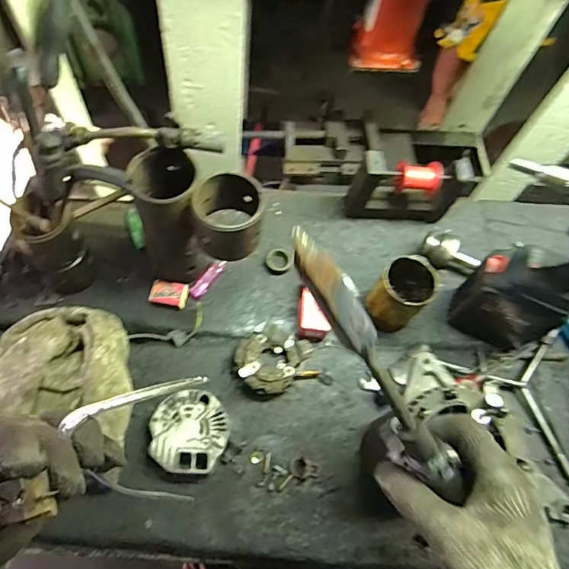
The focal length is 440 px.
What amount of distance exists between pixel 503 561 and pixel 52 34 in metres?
0.605

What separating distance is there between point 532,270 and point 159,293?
1.714 ft

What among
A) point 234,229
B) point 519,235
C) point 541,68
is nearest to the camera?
point 234,229

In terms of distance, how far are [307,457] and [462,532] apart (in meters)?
0.351

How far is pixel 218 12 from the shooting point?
62.9 centimetres

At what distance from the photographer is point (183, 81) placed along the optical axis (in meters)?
0.738

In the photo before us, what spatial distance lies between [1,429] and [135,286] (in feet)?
1.617

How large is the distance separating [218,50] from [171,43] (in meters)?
0.076

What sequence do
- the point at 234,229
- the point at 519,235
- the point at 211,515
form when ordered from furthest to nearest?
the point at 519,235 > the point at 211,515 > the point at 234,229

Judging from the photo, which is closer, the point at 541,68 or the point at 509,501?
the point at 509,501

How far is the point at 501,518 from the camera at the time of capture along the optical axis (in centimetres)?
30.6

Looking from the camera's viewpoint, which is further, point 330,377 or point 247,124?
point 247,124

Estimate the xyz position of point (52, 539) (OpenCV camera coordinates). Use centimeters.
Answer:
(-31.0, 33.8, 56.9)

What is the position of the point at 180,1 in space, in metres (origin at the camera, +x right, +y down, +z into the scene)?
(-0.154, -0.416, 0.611)

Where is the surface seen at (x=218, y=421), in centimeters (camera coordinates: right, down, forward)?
(-9.4, 19.1, 61.7)

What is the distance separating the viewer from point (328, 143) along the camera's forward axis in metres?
1.033

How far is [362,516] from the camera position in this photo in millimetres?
620

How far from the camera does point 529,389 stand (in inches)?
27.92

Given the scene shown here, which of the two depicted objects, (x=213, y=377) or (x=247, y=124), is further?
(x=247, y=124)

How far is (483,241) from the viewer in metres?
0.829

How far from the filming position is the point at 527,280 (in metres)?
0.602

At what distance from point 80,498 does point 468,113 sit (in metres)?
1.245

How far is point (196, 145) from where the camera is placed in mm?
531
